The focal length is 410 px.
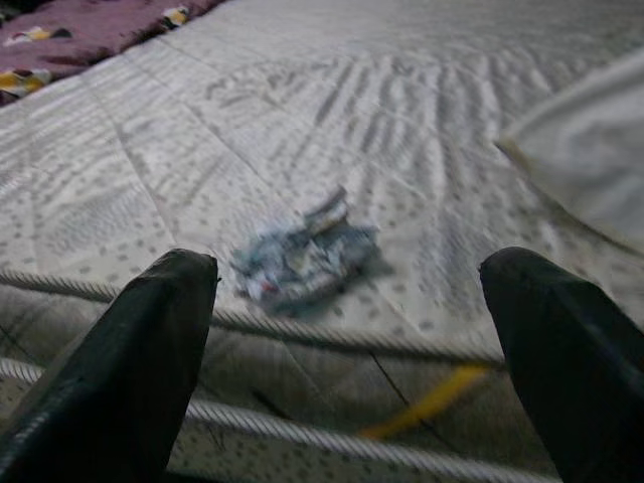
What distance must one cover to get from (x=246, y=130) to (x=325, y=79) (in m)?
0.190

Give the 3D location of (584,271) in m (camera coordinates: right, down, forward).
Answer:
(0.171, 0.021, 0.267)

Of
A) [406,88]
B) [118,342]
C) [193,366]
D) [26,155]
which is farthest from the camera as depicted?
[406,88]

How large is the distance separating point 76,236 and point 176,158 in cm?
13.9

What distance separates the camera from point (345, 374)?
0.240 m

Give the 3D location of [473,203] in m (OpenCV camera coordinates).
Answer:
(0.125, -0.028, 0.337)

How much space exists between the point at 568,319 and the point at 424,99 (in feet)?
1.651

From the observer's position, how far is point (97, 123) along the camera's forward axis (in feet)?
1.780

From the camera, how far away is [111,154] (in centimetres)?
46.2

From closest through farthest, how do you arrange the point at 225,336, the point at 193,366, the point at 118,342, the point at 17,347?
1. the point at 118,342
2. the point at 193,366
3. the point at 225,336
4. the point at 17,347

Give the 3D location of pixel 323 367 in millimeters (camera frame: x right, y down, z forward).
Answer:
(1, 76, 243)

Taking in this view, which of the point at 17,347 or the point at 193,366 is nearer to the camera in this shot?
the point at 193,366

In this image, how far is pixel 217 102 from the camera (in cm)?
56.9

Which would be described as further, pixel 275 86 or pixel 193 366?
pixel 275 86

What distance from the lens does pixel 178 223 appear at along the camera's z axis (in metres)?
0.344

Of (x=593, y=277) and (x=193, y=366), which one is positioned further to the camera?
(x=593, y=277)

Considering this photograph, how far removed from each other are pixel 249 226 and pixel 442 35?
631 mm

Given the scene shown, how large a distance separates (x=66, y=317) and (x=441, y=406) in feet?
0.831

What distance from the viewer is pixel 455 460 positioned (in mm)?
239

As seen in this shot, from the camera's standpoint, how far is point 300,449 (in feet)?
0.902

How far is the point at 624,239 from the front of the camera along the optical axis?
0.273 m

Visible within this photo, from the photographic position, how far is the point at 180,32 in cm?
93.4

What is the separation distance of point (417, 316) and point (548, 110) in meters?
0.167
